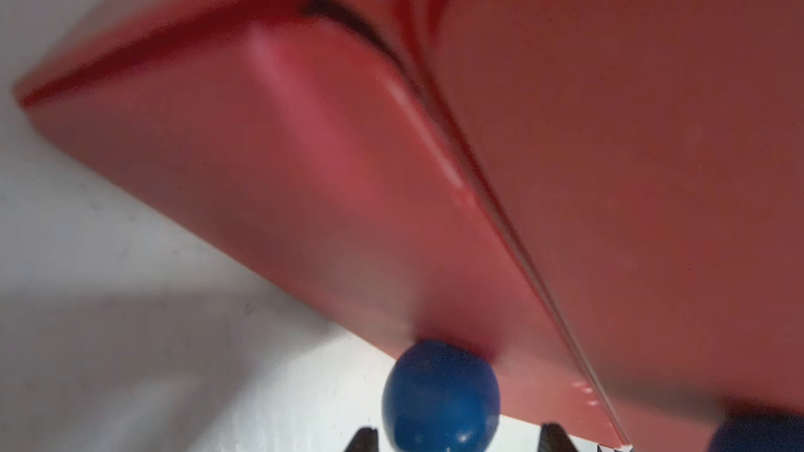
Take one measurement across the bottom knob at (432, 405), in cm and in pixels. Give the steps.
True size ≈ 2.9 cm
Edge pixels: (386, 382), (493, 436)
Apparent size = √((493 - 386)² + (436 - 382)²) = 120 px
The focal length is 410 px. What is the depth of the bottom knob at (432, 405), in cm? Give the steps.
Distance from the camera = focal length · true size / apparent size = 410 · 2.9 / 120 = 9.9 cm
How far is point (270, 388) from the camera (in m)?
0.110
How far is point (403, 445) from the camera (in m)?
0.098
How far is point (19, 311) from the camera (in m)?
0.062
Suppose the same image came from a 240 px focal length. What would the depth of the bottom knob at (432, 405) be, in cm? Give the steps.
Distance from the camera = focal length · true size / apparent size = 240 · 2.9 / 120 = 5.8 cm
